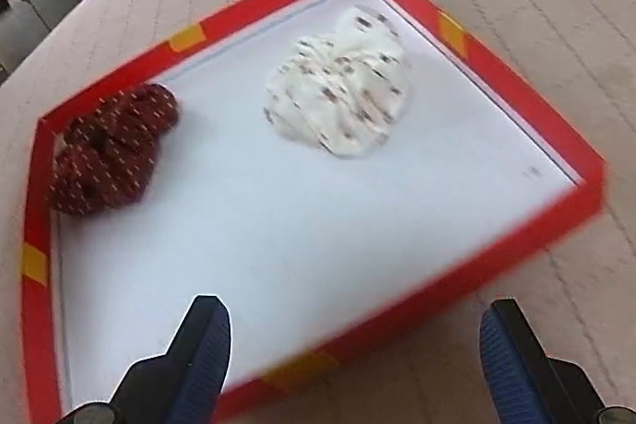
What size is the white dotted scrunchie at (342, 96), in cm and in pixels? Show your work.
Real size ≈ 7.5 cm
Edge pixels: (304, 143), (385, 22)
Apparent size = sqrt((385 - 304)^2 + (143 - 22)^2) = 146 px
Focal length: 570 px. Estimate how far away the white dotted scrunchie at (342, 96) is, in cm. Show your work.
Depth = focal length * real size / apparent size = 570 * 7.5 / 146 = 29.3 cm
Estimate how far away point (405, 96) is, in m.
0.29
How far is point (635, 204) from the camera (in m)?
0.23
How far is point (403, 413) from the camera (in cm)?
20.1
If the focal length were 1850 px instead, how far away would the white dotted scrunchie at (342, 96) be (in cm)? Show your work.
Depth = focal length * real size / apparent size = 1850 * 7.5 / 146 = 95.0 cm
